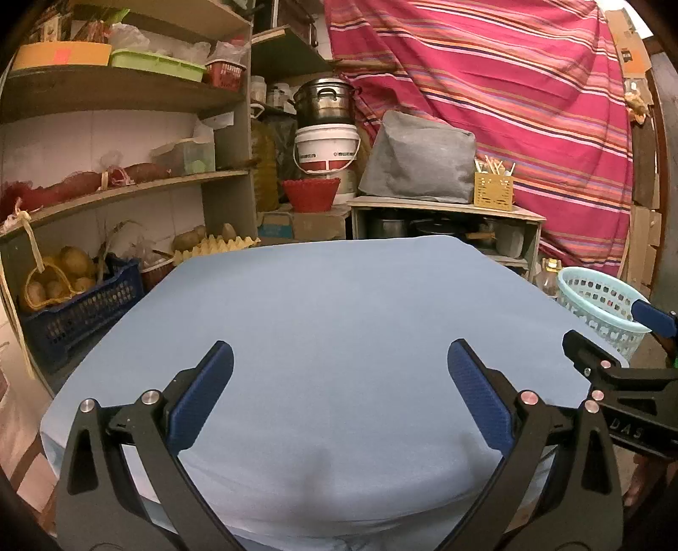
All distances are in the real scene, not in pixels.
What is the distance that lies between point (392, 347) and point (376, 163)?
0.99m

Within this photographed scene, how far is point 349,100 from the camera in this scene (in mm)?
1029

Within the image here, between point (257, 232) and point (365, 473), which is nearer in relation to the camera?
point (365, 473)

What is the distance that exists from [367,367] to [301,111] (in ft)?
3.81

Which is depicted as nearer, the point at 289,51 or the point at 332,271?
the point at 332,271

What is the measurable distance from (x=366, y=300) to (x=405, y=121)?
2.933 feet

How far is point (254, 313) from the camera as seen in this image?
0.36 meters

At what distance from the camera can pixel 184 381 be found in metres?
0.07

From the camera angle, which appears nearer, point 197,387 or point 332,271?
point 197,387

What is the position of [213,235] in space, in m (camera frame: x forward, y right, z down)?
(1.026, -0.537, -0.150)

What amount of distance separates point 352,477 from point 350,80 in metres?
1.56

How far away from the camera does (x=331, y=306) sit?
1.214ft

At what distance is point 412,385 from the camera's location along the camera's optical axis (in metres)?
0.22

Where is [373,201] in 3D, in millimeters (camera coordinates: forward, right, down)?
(960, 128, -261)

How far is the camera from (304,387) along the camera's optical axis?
8.97 inches

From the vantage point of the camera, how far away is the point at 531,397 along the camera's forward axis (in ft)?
0.20

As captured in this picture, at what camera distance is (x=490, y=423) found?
66mm

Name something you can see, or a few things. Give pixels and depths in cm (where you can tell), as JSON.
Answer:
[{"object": "dark blue crate", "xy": [81, 305]}, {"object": "table", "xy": [339, 322], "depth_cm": 33.0}]
